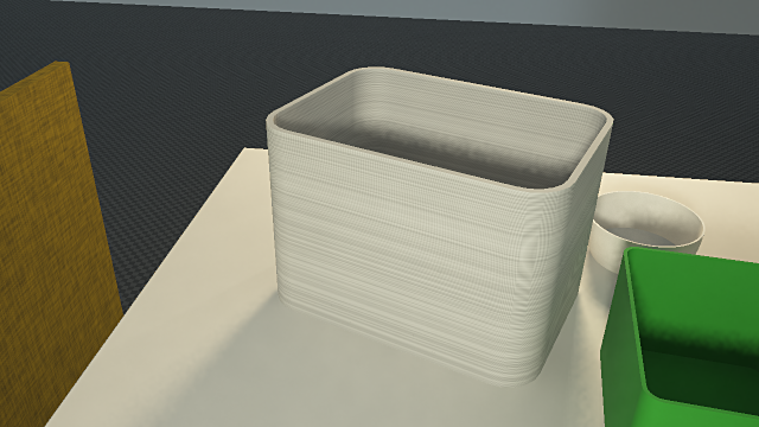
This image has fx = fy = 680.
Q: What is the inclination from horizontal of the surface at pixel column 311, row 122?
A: 90°
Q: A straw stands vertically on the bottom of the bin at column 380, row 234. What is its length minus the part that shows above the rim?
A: 7 in
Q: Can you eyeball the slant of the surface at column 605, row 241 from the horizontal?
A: 86°
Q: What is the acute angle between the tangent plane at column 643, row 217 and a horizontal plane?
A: 75°
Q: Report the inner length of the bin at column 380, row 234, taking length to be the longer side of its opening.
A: 10 in
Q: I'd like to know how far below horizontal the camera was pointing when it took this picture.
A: 30°
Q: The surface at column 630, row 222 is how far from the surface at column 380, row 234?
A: 14 in
